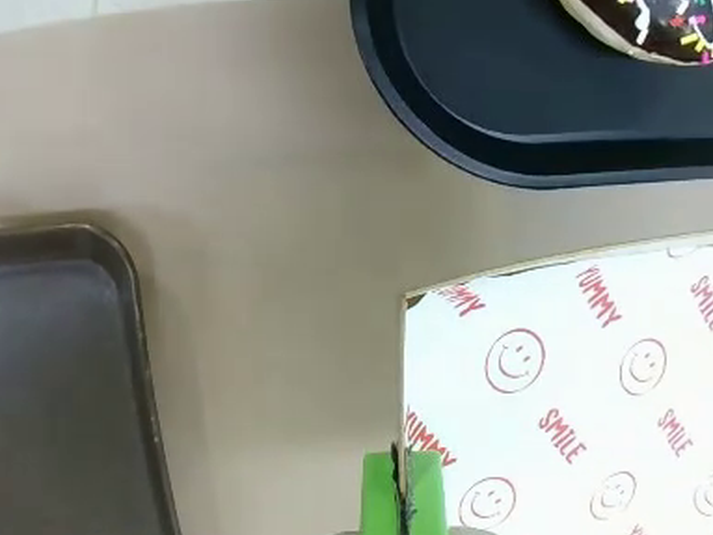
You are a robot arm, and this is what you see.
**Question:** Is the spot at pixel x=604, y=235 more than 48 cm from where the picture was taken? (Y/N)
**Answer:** N

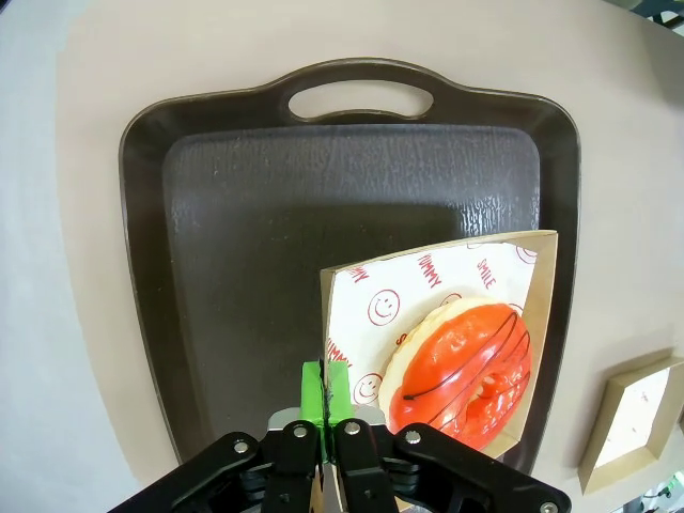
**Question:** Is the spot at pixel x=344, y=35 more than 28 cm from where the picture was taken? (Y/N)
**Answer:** N

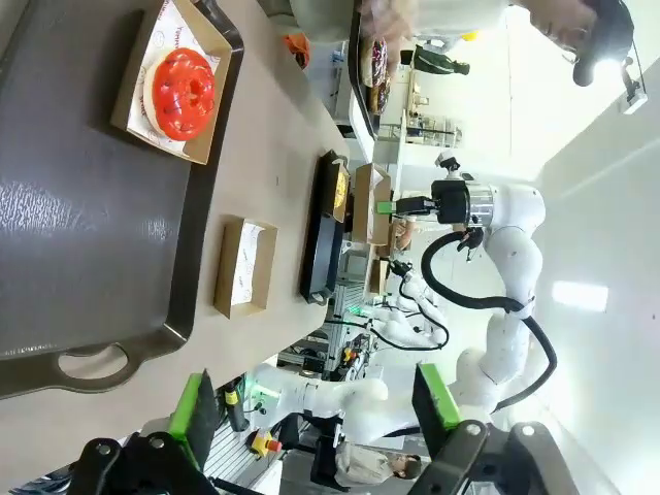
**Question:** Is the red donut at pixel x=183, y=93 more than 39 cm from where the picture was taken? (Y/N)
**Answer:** N

